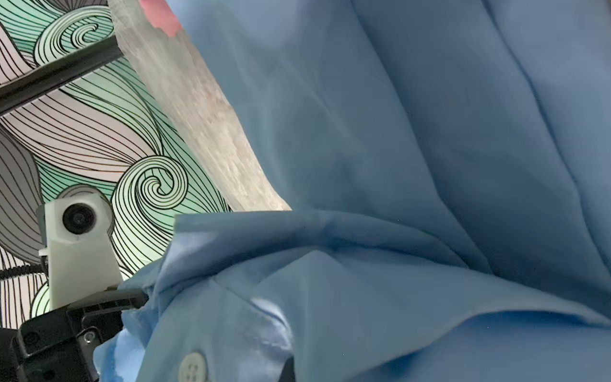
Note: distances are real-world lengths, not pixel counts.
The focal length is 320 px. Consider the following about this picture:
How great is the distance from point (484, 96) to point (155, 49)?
0.458 meters

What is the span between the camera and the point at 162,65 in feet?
1.544

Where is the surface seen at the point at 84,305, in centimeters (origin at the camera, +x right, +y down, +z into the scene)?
(-14.0, 6.8, 20.5)

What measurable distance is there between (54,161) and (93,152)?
67 millimetres

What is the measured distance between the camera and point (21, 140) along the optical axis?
0.607 metres

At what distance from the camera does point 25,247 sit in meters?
0.602

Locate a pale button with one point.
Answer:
(193, 371)

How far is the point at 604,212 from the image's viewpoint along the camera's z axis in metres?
0.108

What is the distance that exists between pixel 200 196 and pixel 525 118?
2.304 ft

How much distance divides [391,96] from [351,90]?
16 mm

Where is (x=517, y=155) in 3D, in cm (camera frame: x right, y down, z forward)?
(7.3, -1.2, 11.1)

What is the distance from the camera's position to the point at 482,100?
0.107 m

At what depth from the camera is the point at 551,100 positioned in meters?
0.098

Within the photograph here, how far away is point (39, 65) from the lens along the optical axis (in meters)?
0.595

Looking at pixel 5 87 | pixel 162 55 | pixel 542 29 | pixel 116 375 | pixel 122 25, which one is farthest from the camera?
pixel 5 87

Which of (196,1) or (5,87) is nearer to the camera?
(196,1)

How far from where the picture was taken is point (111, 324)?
212 mm

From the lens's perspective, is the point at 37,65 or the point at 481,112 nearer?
the point at 481,112
